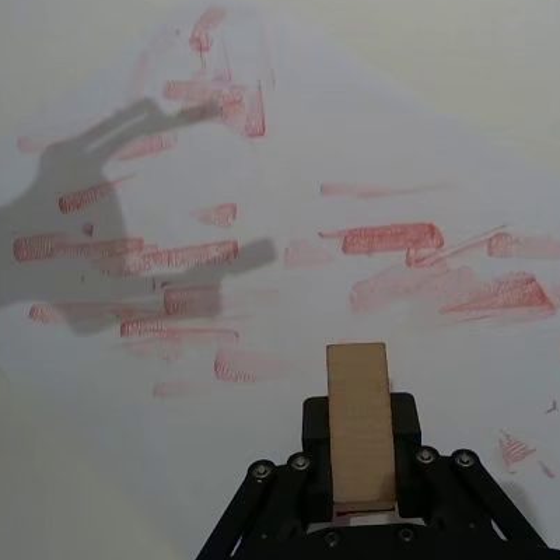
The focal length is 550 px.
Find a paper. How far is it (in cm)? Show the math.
Position in the image: (157, 269)
Endpoints: (155, 517), (402, 94)
Apparent size = √((402 - 155)² + (517 - 94)²) = 490 px
Physical size ≈ 20.5 cm
Distance from the camera = focal length × physical size / apparent size = 550 × 20.5 / 490 = 23.0 cm
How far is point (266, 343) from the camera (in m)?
0.213
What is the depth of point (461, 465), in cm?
14.3
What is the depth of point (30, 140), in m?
0.270
